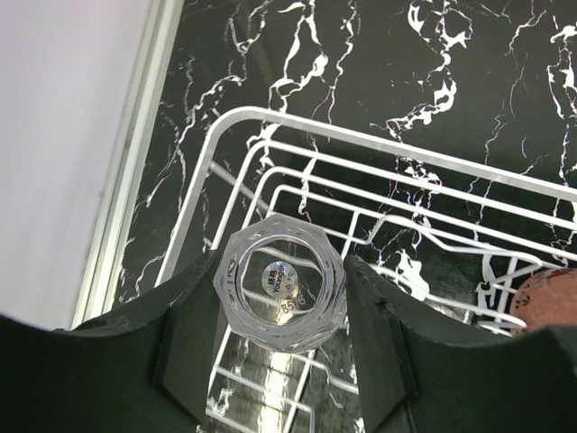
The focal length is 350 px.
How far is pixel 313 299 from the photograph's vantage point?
0.457 ft

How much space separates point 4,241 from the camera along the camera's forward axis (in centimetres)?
26.4

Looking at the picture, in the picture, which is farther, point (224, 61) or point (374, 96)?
point (224, 61)

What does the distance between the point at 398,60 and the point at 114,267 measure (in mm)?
297

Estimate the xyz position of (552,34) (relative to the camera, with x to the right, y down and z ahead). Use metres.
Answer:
(0.207, -0.146, 0.274)

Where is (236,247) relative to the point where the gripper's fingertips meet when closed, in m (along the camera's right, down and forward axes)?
(-0.020, -0.008, -0.006)

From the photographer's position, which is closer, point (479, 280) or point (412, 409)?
point (412, 409)

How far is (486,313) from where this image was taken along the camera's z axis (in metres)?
0.244

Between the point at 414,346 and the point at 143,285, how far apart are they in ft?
0.878

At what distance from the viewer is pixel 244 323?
13.6cm

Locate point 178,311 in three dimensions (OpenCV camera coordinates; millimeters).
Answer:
(-27, 22, 85)

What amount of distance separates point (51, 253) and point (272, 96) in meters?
0.234

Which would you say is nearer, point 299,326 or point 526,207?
point 299,326

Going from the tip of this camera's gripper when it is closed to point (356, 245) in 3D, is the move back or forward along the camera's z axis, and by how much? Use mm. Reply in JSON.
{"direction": "forward", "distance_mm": 121}

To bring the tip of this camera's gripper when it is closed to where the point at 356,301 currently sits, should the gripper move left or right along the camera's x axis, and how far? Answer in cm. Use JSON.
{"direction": "right", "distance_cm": 2.6}

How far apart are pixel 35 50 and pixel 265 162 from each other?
19.5 centimetres

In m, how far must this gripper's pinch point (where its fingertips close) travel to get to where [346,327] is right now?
0.134

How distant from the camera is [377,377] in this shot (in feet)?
0.322

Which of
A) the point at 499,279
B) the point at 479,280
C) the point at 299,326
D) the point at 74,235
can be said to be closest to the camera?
the point at 299,326

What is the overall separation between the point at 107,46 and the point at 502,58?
34.7cm

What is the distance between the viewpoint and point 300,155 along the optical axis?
0.291m

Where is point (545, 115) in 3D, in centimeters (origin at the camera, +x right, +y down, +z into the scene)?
(19.5, -7.9, 26.5)

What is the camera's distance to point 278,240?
0.144 m

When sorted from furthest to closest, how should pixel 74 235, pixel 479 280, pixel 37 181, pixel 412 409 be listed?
pixel 74 235 > pixel 37 181 > pixel 479 280 > pixel 412 409

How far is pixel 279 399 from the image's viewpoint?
0.260 metres

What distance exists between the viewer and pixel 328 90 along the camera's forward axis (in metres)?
0.296

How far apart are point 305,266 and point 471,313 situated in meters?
0.171
